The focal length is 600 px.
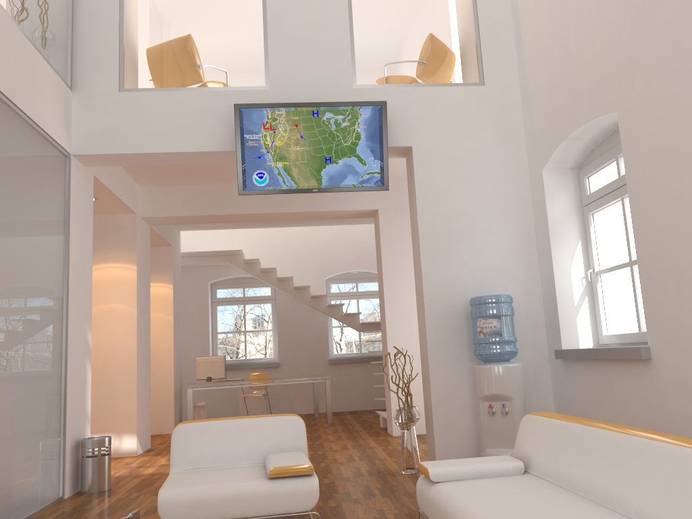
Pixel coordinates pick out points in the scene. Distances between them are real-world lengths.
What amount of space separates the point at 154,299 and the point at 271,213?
2.96 metres

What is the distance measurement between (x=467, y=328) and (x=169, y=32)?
3.98m

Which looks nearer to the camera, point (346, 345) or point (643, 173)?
point (643, 173)

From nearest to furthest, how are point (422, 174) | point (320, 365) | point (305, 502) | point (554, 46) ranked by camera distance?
1. point (305, 502)
2. point (554, 46)
3. point (422, 174)
4. point (320, 365)

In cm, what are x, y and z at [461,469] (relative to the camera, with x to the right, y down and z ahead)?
(62, 112, 320)

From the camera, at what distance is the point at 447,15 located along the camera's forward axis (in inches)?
237

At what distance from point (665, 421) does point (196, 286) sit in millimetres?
9329

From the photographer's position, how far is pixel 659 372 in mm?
3828

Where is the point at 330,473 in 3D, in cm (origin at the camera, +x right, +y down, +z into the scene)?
(-14, 195, 545)

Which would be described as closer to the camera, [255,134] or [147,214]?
[255,134]

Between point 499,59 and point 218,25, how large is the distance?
2.78 meters

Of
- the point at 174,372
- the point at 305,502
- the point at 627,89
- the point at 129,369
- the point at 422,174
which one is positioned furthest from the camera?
the point at 174,372

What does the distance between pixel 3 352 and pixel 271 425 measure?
1890 millimetres

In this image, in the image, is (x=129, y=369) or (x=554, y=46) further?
(x=129, y=369)

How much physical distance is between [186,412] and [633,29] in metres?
9.87

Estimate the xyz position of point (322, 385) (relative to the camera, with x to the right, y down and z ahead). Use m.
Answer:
(-0.45, 2.43, 11.57)

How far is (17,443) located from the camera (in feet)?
13.9

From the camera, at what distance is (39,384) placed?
15.2 ft

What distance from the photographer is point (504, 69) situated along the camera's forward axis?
5.94 metres

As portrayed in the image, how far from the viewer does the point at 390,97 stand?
580cm

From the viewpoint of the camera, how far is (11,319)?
422 centimetres

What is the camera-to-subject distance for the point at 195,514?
3362 mm

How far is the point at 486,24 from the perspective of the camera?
19.7 ft
